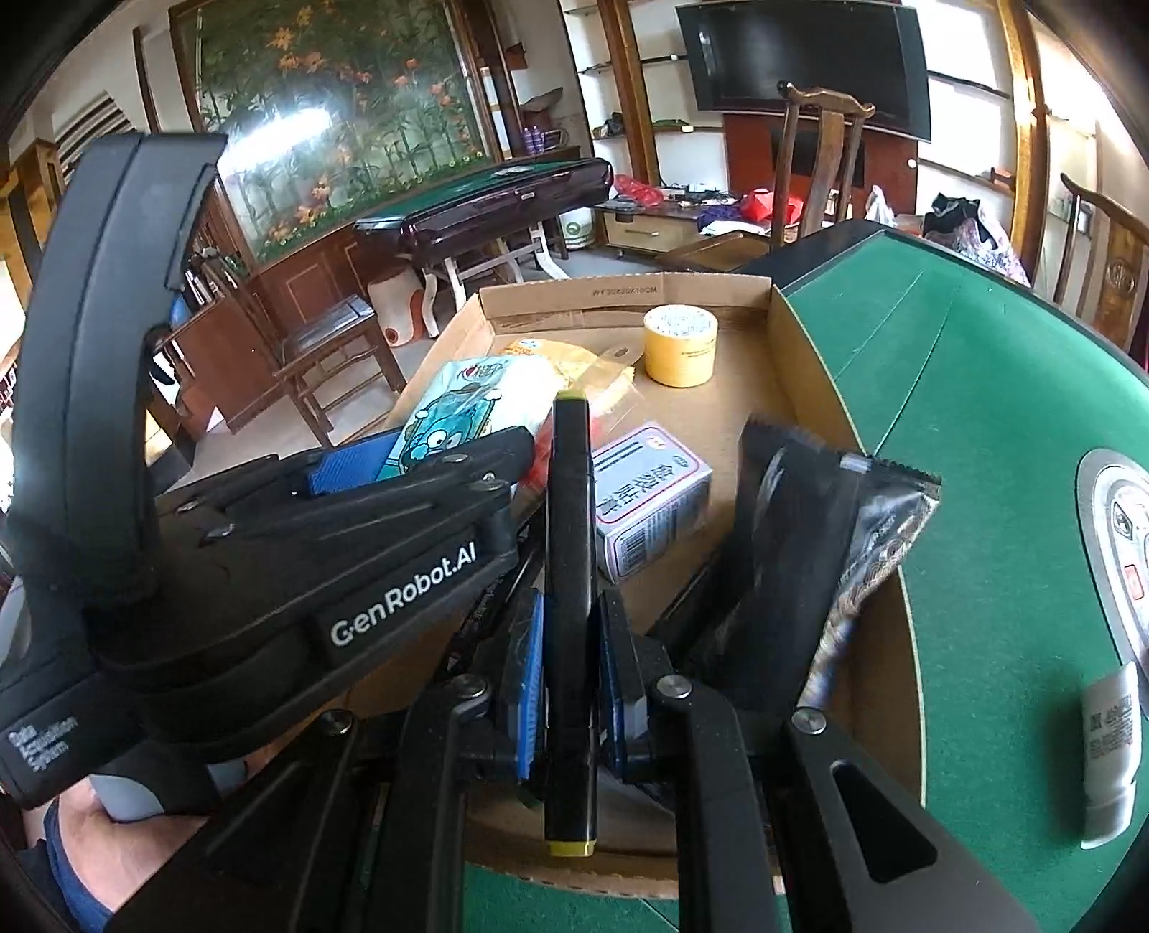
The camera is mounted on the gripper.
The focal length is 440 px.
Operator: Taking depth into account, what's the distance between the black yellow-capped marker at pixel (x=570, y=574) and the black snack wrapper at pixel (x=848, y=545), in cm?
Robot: 7.8 cm
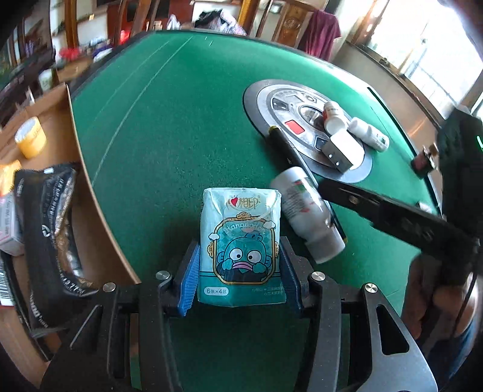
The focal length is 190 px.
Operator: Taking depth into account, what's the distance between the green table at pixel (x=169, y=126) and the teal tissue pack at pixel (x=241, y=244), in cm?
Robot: 15.4 cm
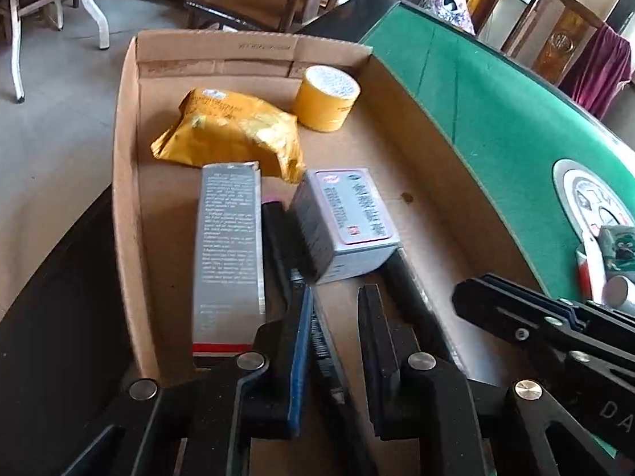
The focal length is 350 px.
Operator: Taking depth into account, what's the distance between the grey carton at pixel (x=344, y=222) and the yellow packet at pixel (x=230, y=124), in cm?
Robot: 8.0 cm
